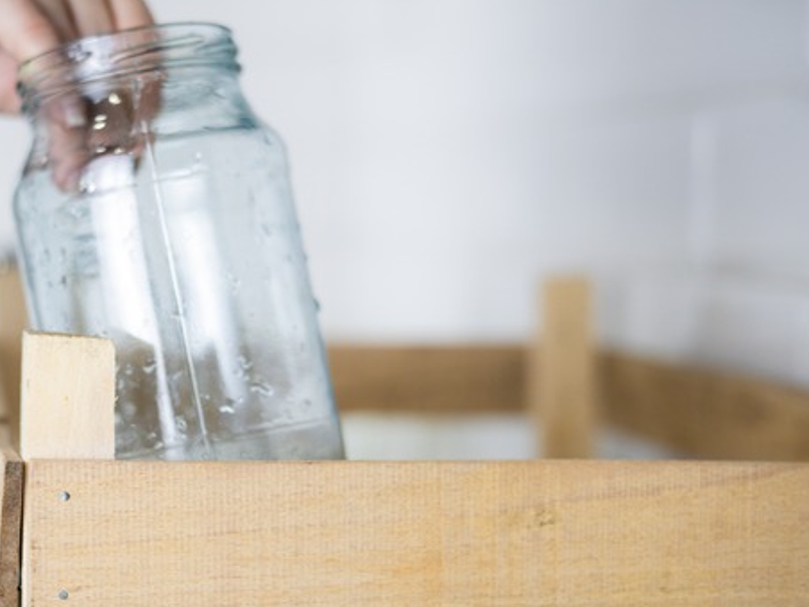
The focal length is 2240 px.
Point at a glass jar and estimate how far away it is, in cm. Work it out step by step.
Pixel: (172, 246)
Edges: (93, 38), (255, 457)
Span in the image = √((255 − 93)² + (457 − 38)²) = 449 px
True span ≈ 15.7 cm
Depth = focal length × true span / span in the image = 2240 × 15.7 / 449 = 78.3 cm
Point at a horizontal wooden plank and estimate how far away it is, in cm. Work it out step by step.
Pixel: (428, 378)
Edges: (330, 376), (523, 380)
Span in the image = √((523 − 330)² + (380 − 376)²) = 193 px
True span ≈ 10.9 cm
Depth = focal length × true span / span in the image = 2240 × 10.9 / 193 = 126.5 cm
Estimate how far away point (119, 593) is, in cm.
68.2
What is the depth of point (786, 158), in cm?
106.2
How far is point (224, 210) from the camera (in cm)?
79.1
